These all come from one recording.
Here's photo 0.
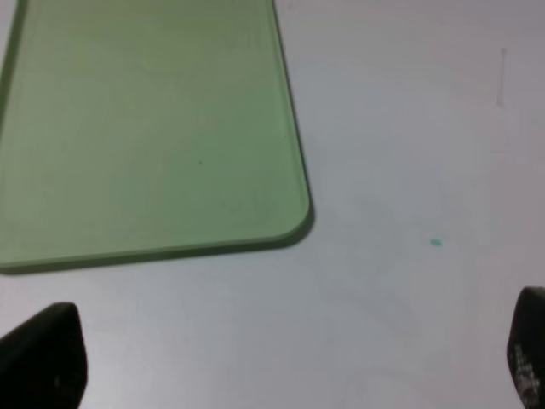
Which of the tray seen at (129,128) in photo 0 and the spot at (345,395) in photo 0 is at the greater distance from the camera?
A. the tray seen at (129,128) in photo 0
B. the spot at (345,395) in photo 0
A
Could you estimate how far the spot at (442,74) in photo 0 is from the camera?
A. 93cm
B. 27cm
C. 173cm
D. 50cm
D
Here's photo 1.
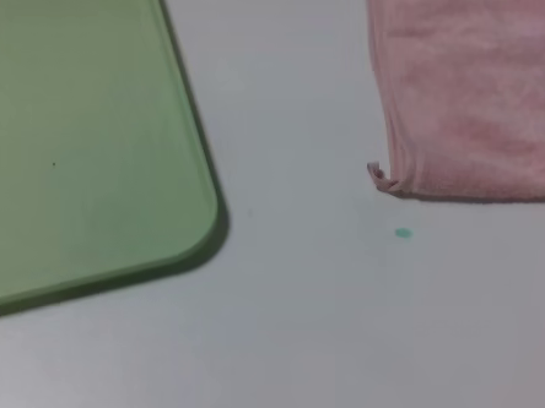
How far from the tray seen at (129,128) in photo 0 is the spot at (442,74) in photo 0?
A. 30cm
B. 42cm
A
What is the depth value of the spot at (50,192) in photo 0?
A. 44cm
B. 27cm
A
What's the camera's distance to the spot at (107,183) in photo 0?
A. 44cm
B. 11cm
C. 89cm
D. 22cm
A
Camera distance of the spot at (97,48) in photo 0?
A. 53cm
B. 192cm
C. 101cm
A
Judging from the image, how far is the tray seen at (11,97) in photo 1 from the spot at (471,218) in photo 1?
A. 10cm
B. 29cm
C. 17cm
B
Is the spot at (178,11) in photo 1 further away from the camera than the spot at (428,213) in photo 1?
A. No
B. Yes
B
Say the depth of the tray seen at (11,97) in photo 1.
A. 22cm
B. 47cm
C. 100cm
B
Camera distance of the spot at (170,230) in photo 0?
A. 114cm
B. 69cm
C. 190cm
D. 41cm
D
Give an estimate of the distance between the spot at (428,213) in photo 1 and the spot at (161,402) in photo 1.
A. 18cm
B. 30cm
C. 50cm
A
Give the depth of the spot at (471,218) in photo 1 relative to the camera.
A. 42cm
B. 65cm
A
